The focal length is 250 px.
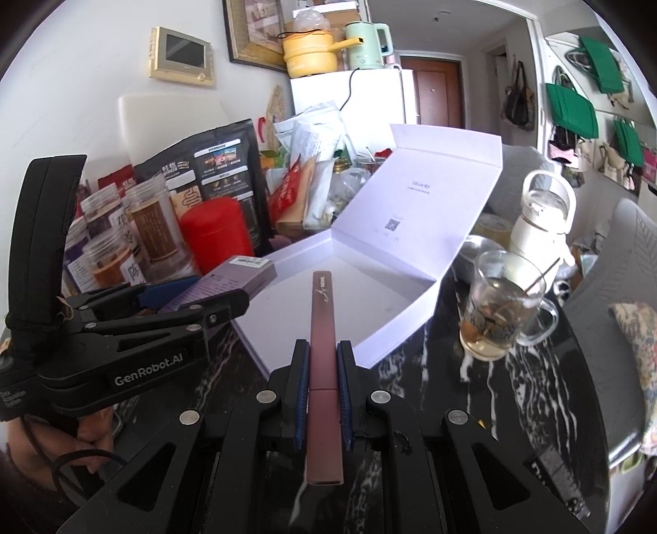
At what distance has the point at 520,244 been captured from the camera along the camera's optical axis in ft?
0.95

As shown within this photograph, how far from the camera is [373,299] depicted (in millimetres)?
361

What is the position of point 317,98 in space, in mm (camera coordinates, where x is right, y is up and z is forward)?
(-23, 755, 853)

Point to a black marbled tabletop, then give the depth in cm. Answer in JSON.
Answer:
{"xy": [513, 390], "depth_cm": 20.7}

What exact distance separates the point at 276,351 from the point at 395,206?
0.28m

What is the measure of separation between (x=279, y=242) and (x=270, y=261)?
29.8 centimetres

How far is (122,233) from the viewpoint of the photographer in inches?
8.63

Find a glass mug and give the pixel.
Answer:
(497, 311)

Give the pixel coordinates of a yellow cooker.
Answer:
(311,51)

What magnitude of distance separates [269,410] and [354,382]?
0.03m

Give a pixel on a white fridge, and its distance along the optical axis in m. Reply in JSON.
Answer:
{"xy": [370, 95], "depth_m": 0.802}

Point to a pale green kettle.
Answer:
(365,41)

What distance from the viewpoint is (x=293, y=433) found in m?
0.06

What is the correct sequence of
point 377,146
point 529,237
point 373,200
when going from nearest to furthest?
point 529,237
point 373,200
point 377,146

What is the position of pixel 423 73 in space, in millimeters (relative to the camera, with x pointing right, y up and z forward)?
(1448, 2977, 2508)

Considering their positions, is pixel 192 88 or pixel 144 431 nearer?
pixel 144 431

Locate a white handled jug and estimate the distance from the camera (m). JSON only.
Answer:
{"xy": [537, 226], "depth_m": 0.255}

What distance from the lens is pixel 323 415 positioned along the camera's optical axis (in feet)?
0.28

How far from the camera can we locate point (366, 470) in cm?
18.0

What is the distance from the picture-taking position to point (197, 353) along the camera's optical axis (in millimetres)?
103

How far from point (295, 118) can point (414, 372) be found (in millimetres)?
652

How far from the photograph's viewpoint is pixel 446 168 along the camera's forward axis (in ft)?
1.16
